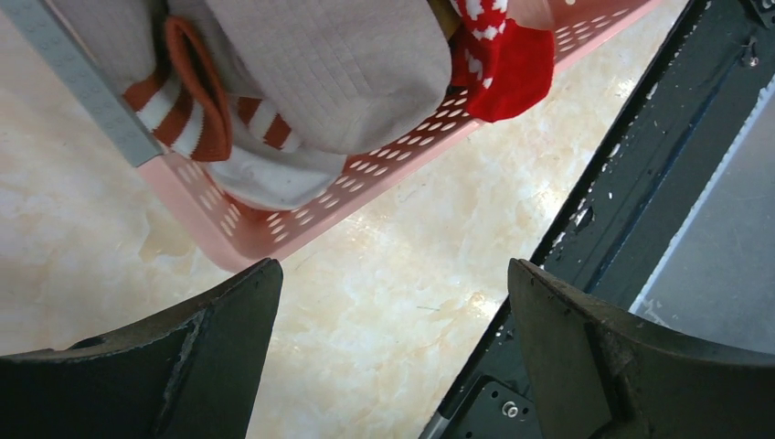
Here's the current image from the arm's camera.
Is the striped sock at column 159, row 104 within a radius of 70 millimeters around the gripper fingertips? No.
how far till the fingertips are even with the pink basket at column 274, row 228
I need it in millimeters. 49 millimeters.
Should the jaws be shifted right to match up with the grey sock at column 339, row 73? No.
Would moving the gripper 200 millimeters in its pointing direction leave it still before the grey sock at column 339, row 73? No.
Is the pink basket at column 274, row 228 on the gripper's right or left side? Left.
